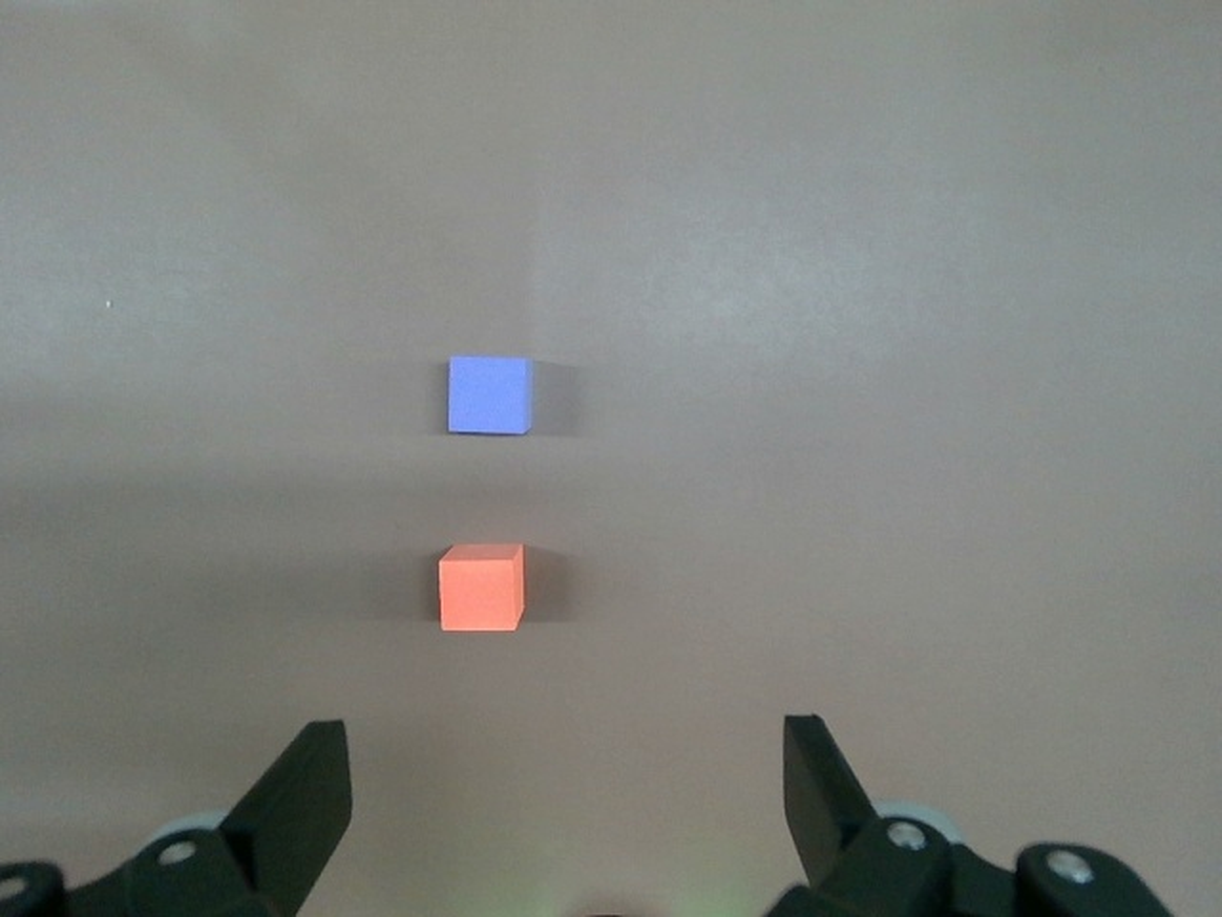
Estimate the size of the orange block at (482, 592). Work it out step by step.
Physical size ~ 7.1 cm
Edge pixels: (482, 545), (482, 629)
Size in the image = 629 - 545 = 84 px
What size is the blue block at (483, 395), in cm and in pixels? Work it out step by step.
Physical size ~ 6.6 cm
Edge pixels: (449, 395), (531, 395)
Size in the image = 531 - 449 = 82 px
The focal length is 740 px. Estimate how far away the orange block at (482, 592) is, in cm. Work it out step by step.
Distance from the camera = focal length * physical size / size in the image = 740 * 7.1 / 84 = 62.5 cm
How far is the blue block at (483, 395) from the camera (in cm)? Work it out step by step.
Distance from the camera = focal length * physical size / size in the image = 740 * 6.6 / 82 = 59.6 cm
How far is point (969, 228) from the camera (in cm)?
62.7
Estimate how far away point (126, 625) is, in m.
0.69
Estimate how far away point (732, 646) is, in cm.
67.8
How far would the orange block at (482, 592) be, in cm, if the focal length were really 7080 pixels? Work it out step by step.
Distance from the camera = focal length * physical size / size in the image = 7080 * 7.1 / 84 = 598.4 cm
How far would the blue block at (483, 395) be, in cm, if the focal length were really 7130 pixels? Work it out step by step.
Distance from the camera = focal length * physical size / size in the image = 7130 * 6.6 / 82 = 573.9 cm
